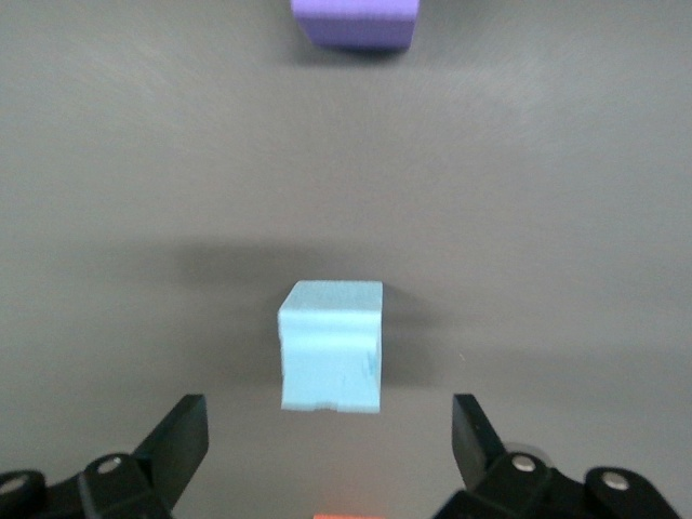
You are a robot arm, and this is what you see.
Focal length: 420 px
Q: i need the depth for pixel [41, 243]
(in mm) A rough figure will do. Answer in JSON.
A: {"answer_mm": 304}
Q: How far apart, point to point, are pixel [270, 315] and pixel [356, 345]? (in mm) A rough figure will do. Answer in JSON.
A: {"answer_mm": 96}
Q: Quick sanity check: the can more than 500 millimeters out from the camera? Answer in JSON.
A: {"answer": null}
